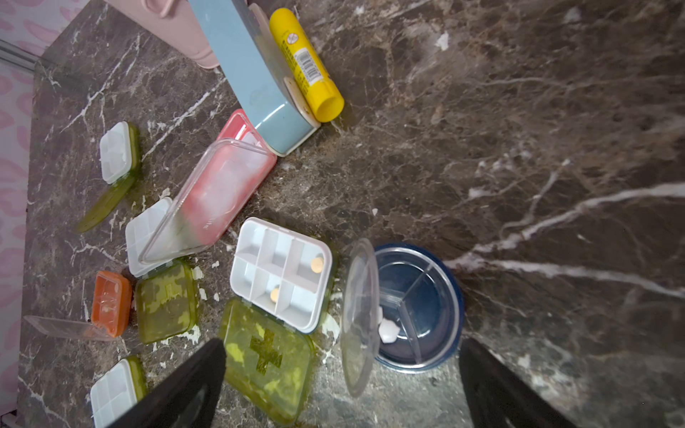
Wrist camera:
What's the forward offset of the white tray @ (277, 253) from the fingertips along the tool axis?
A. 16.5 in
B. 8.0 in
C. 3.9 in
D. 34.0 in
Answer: C
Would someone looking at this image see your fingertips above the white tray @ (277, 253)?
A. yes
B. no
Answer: B
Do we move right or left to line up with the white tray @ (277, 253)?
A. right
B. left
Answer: B
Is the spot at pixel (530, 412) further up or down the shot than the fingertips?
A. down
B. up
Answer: A
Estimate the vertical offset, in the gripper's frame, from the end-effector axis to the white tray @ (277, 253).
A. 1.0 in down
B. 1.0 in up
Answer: A
